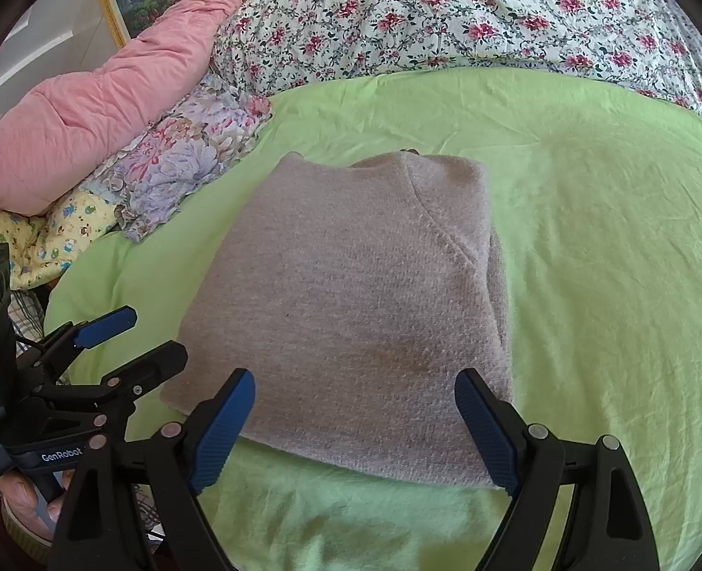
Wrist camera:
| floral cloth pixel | x=188, y=157 |
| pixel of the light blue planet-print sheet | Not visible. |
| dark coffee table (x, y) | Dark coffee table not found. |
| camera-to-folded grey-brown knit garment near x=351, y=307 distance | 15.4 centimetres. |
